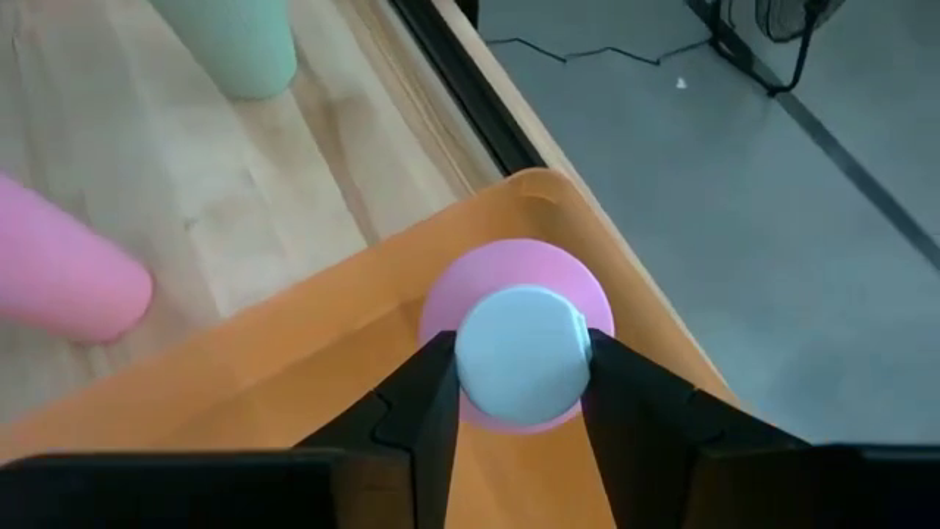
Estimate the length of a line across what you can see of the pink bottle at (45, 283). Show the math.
Actual size ≈ 4.7 cm
Endpoints: (21, 321), (83, 227)
Size in pixels = √((83 − 21)² + (321 − 227)²) = 113 px
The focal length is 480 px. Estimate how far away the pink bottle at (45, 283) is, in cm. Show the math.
Depth = focal length × actual size / size in pixels = 480 × 4.7 / 113 = 20.0 cm
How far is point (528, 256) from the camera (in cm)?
12.3
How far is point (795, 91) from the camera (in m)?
1.511
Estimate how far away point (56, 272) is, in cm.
19.4
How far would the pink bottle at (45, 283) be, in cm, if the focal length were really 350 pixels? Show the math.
Depth = focal length × actual size / size in pixels = 350 × 4.7 / 113 = 14.6 cm
